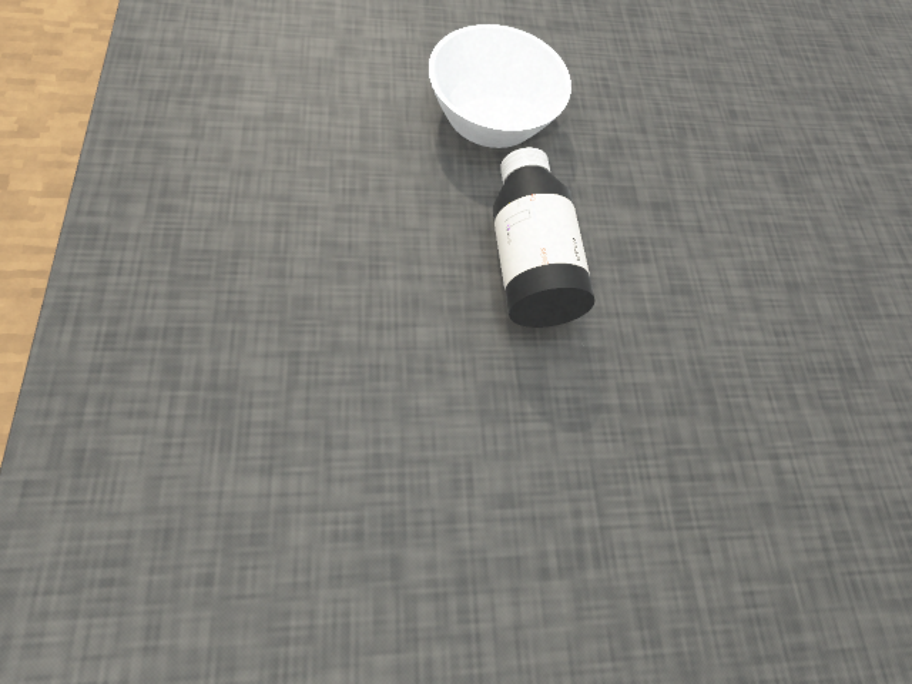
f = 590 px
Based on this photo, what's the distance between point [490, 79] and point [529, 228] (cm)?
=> 16.5 cm.
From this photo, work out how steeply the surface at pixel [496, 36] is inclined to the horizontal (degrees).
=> 68 deg.
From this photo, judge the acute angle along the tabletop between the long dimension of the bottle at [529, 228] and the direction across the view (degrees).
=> 84 deg.
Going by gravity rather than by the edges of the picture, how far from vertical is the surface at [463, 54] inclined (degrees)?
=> 25 deg.
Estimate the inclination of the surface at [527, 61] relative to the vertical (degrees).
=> 25 deg.
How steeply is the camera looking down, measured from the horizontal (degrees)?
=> 64 deg.
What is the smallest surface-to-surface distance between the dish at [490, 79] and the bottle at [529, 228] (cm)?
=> 2.0 cm.
